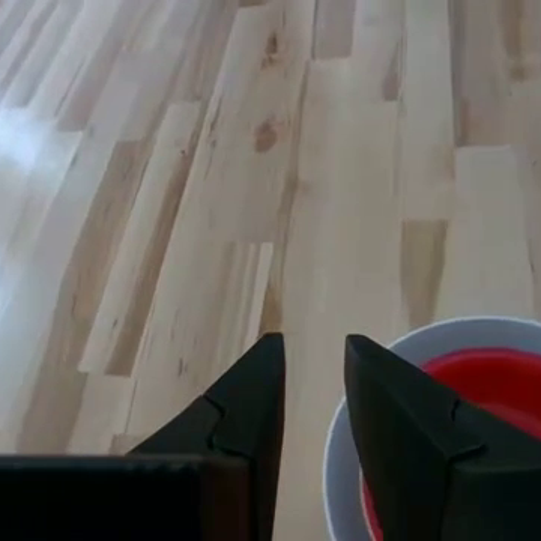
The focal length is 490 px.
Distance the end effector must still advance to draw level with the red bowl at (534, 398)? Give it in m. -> 0.106
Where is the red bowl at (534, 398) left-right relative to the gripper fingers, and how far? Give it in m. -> right: 0.121
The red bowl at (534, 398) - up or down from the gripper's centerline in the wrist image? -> down
